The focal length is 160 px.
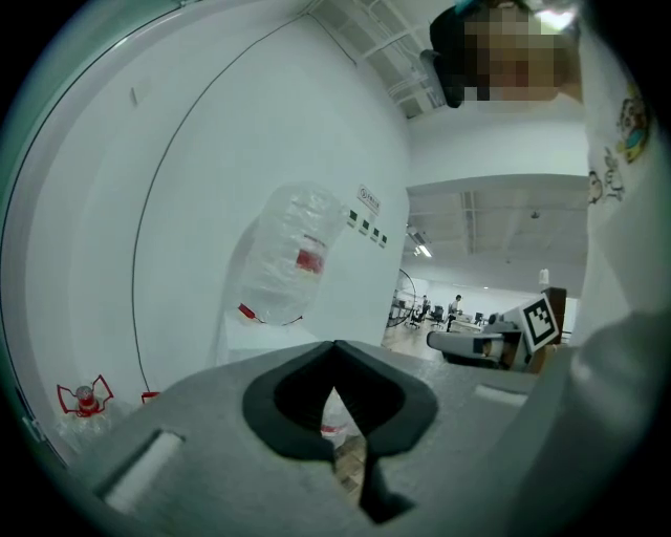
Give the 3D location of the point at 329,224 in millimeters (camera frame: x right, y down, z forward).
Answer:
(-15, -130, 495)

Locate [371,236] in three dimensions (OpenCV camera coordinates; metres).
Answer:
(0.270, -0.212, 1.122)

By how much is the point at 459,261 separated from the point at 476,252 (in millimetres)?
1112

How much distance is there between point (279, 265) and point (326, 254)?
176 millimetres

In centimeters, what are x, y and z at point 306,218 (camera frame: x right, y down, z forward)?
(-8.1, -13.7, 44.6)

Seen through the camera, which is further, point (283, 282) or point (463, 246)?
point (463, 246)

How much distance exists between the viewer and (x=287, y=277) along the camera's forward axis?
42.8cm

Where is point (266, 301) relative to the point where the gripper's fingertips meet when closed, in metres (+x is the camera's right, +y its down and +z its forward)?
(-0.202, 0.050, 0.318)

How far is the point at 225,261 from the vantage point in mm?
513

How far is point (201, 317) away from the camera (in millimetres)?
457

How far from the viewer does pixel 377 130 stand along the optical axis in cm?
112.1

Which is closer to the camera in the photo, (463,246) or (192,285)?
(192,285)

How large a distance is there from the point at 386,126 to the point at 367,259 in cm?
137.1

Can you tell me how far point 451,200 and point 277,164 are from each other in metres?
3.669

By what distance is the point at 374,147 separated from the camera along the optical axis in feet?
3.579

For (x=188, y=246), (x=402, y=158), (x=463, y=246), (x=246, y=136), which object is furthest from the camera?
(x=463, y=246)

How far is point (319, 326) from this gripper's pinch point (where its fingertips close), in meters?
0.797

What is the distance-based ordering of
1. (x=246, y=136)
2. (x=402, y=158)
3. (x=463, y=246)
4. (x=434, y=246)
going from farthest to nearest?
(x=434, y=246), (x=463, y=246), (x=402, y=158), (x=246, y=136)

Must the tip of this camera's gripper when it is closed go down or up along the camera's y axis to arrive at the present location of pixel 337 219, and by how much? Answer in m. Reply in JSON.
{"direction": "up", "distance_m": 0.203}

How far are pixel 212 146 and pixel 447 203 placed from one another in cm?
401.7

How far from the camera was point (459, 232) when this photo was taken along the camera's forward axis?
3715 millimetres

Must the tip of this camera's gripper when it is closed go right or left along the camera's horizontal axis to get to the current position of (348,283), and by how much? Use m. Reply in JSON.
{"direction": "right", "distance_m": 0.081}

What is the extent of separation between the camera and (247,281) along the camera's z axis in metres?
0.426

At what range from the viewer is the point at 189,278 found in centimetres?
42.6

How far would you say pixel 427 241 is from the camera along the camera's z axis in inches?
188.76

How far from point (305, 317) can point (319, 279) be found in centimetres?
36.0

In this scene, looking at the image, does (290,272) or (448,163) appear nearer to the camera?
(290,272)
